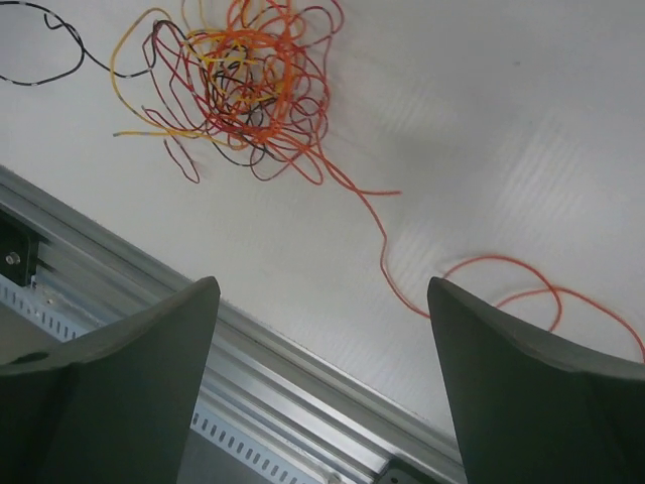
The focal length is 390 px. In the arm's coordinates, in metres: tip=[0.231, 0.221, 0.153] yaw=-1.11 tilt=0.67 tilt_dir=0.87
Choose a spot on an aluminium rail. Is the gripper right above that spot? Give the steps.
Aluminium rail: pixel (253, 373)
Spot straight below the gripper: (387, 215)
Error right in the picture ≈ -0.120 m
Error up in the picture ≈ -0.159 m
Picture right, in the arm's axes = (cos(yaw), sin(yaw)) = (cos(-1.11), sin(-1.11)) = (0.445, -0.896)
Picture up, in the arm's axes = (-sin(yaw), cos(yaw)) = (0.896, 0.445)
Move = error right · picture right + error up · picture up = -0.120 · (0.445, -0.896) + (-0.159) · (0.896, 0.445) = (-0.196, 0.037) m
Target = tip + move = (0.231, 0.221) + (-0.196, 0.037) = (0.035, 0.258) m
Distance to move = √((-0.196)² + 0.037²) = 0.199 m
Lined up (within 0.02 m)? 0.199 ≥ 0.02, so no
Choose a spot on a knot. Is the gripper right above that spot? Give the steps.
Knot: pixel (243, 86)
Spot straight below the gripper: (387, 215)
Error right in the picture ≈ -0.104 m
Error up in the picture ≈ 0.091 m
Picture right, in the arm's axes = (cos(yaw), sin(yaw)) = (cos(-1.11), sin(-1.11)) = (0.445, -0.896)
Picture up, in the arm's axes = (-sin(yaw), cos(yaw)) = (0.896, 0.445)
Move = error right · picture right + error up · picture up = -0.104 · (0.445, -0.896) + 0.091 · (0.896, 0.445) = (0.035, 0.134) m
Target = tip + move = (0.231, 0.221) + (0.035, 0.134) = (0.266, 0.355) m
Distance to move = √(0.035² + 0.134²) = 0.138 m
Lined up (within 0.02 m)? 0.138 ≥ 0.02, so no
